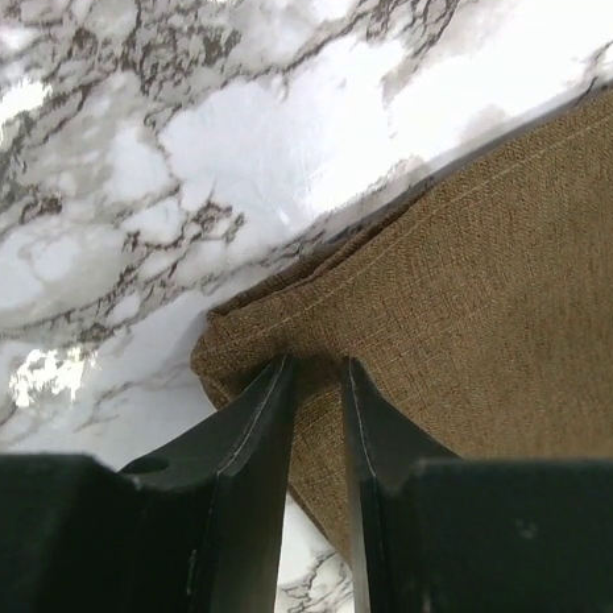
- How big is the gap between the gripper tips and the cloth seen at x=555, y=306?
- Around 88 mm
